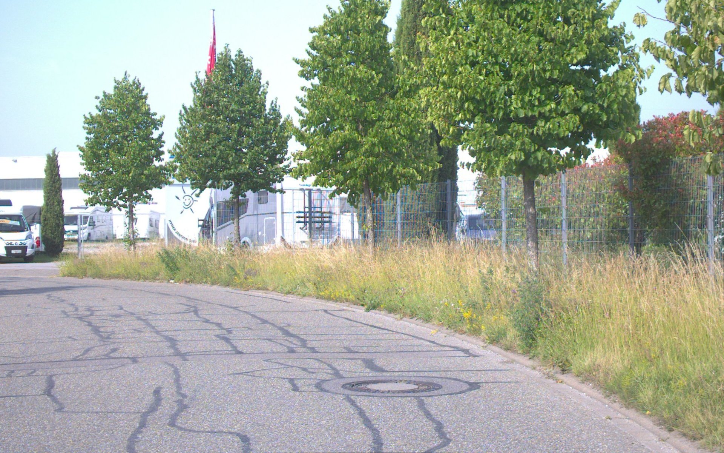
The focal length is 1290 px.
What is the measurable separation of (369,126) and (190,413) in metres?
14.8

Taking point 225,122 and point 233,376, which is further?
point 225,122

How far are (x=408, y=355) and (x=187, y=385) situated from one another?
3282 millimetres

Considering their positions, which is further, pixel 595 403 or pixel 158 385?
pixel 158 385

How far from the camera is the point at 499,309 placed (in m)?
15.1

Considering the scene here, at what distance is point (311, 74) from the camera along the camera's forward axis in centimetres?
2424

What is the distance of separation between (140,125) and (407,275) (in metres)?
17.8

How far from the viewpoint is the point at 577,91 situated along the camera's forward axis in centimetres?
1495

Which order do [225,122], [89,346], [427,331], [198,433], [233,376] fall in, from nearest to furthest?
[198,433]
[233,376]
[89,346]
[427,331]
[225,122]

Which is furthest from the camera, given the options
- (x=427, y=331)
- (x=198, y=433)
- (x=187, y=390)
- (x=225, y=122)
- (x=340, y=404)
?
(x=225, y=122)

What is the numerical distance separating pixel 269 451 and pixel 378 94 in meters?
15.6

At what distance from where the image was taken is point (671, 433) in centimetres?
862

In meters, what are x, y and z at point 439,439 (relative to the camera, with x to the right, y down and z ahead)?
(0.53, 1.44, 8.63)

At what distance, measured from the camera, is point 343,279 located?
2329 cm

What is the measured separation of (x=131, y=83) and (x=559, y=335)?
27.2m

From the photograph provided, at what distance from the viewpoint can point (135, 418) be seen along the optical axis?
960 cm

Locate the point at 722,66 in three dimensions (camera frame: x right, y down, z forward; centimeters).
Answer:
(232, -99, 825)

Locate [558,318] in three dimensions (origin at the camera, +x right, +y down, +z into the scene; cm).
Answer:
(194, 94, 1262)

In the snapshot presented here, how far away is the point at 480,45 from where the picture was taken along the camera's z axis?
15754 millimetres

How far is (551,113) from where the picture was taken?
597 inches

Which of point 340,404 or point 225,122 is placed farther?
point 225,122

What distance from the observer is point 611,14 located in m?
16.2

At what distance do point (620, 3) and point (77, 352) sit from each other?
25.6ft
